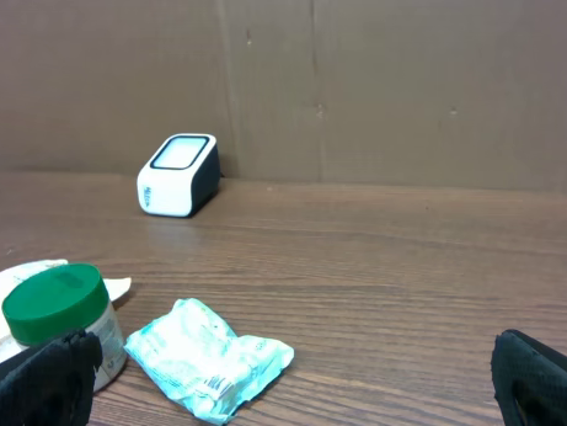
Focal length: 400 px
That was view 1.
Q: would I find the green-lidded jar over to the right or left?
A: Left
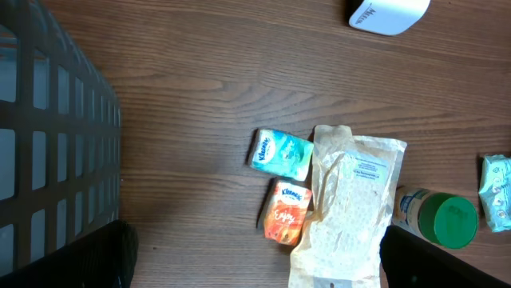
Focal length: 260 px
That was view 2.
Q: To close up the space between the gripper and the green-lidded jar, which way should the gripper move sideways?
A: Right
